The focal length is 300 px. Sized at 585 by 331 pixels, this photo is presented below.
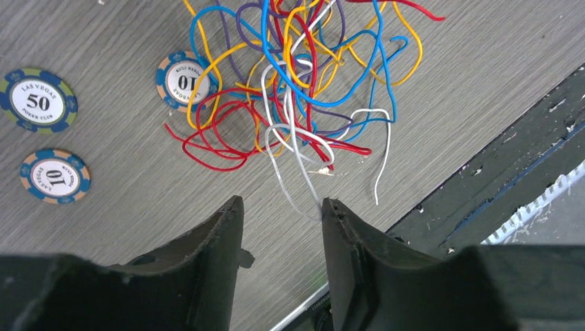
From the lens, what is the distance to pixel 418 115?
253 mm

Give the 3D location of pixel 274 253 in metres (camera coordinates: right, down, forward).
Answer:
(-0.017, 0.080, 0.274)

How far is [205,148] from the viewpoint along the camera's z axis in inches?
8.41

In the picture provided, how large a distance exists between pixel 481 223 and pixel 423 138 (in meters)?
0.14

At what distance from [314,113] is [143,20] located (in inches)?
5.05

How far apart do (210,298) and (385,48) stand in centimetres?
21.1

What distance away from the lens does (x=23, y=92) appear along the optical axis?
0.18 meters

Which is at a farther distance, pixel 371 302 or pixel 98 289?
pixel 371 302

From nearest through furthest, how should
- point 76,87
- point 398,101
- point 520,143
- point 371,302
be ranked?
point 371,302, point 76,87, point 398,101, point 520,143

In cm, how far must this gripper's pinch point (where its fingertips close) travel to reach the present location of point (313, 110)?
10.3

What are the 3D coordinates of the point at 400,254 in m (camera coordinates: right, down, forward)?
(0.028, 0.023, 0.077)

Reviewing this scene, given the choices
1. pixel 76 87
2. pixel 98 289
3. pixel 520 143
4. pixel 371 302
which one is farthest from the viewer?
pixel 520 143

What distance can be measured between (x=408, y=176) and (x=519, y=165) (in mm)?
129

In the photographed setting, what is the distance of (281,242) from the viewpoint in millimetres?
271

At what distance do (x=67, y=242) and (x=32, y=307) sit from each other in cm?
24.5

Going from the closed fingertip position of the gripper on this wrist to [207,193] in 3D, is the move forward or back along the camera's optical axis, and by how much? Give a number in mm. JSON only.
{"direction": "forward", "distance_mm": 85}

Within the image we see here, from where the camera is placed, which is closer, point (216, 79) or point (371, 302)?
point (371, 302)

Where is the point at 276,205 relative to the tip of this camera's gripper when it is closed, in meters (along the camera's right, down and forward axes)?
(-0.010, 0.015, 0.105)

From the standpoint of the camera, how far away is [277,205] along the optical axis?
0.25 meters

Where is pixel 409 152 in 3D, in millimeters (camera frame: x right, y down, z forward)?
(105, -12, 266)

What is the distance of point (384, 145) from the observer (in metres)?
0.26

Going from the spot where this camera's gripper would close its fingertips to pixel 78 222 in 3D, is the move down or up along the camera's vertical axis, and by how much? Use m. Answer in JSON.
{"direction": "down", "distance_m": 0.023}

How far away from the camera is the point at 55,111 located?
18.6 cm

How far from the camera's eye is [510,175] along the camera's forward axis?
1.003ft

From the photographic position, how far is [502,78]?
0.26 m

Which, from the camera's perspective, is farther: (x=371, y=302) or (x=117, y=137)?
(x=117, y=137)

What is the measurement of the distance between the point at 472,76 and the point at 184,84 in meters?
0.23
